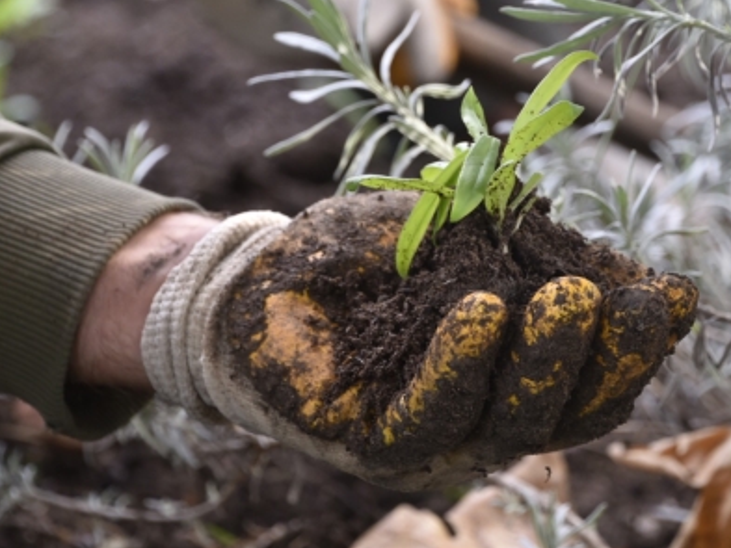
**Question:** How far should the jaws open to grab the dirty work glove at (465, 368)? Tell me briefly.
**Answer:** I'd estimate 102 millimeters.

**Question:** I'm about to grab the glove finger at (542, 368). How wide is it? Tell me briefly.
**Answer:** About 24 millimeters.

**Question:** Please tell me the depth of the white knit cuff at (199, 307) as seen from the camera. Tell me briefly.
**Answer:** I'd estimate 596 millimeters.

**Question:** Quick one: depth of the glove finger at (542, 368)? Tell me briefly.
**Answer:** 518 millimeters, roughly.

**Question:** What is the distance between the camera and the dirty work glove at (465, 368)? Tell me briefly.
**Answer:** The depth is 515 millimeters.

